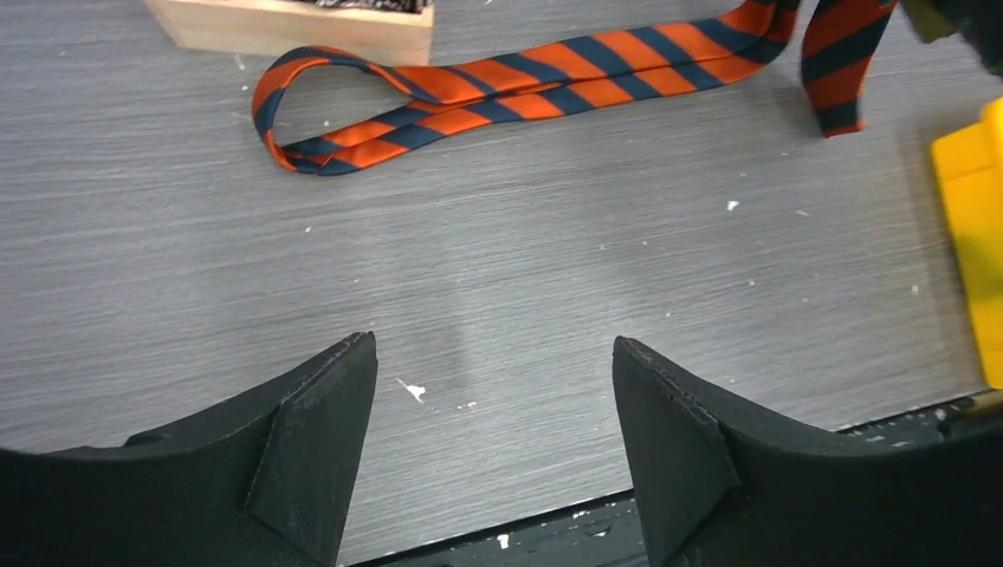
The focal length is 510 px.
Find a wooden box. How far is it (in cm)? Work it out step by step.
Position in the image: (234, 26)
Endpoints: (162, 26), (431, 35)
Apparent span = sqrt((431 - 162)^2 + (35 - 26)^2) = 269 px
True span ≈ 16.0 cm
Distance from the camera = focal length * true span / apparent span = 510 * 16.0 / 269 = 30.3 cm
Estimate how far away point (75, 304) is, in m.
0.302
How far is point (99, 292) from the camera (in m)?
0.306
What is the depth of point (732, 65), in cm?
40.4
